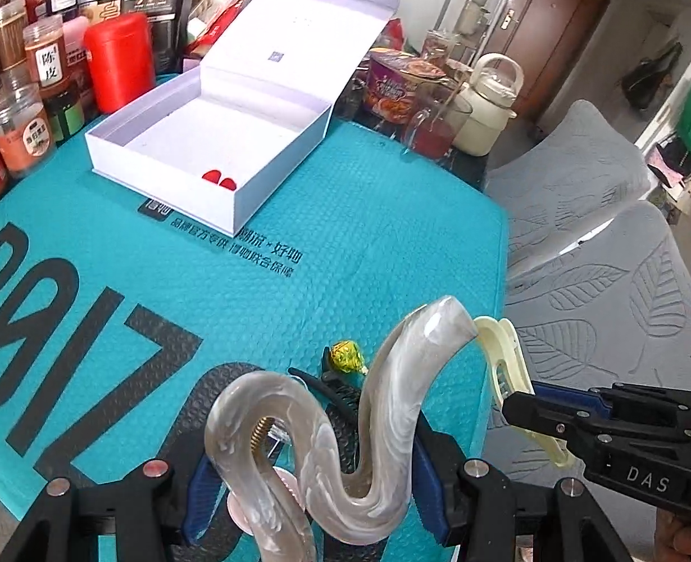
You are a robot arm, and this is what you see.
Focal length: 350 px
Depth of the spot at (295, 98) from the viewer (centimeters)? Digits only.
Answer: 42.6
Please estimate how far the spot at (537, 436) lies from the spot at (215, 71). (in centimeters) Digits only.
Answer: 56.6
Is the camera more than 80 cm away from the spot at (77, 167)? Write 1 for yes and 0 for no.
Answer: 0
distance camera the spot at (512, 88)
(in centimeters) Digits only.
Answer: 47.3
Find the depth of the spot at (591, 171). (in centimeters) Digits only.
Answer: 58.4
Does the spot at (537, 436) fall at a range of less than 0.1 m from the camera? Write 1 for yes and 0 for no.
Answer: 0
